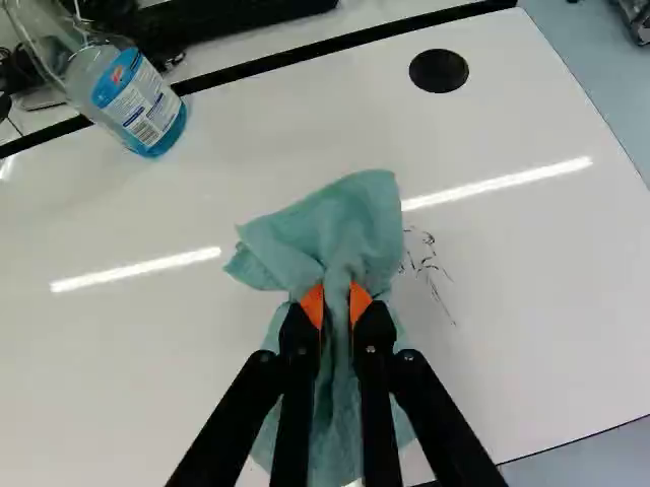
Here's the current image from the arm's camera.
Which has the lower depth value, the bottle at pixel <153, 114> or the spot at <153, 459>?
spot at <153, 459>

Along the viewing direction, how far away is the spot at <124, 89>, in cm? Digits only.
29.1

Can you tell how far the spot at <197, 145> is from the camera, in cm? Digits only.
37.7

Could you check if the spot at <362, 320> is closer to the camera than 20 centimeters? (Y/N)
Y

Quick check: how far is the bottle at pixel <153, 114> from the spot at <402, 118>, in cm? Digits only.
35.4

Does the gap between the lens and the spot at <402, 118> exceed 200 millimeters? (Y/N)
Y

